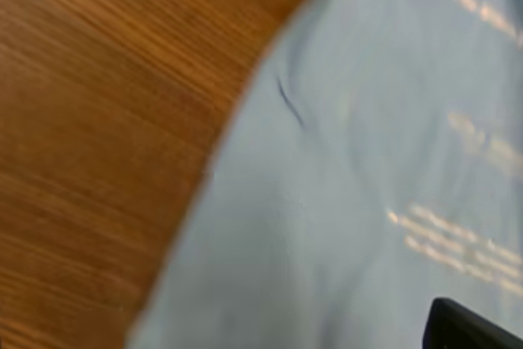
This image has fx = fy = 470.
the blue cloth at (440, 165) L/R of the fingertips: right
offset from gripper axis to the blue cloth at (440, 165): 12.3 centimetres right; 4.2 centimetres down
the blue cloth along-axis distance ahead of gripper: 15.3 centimetres
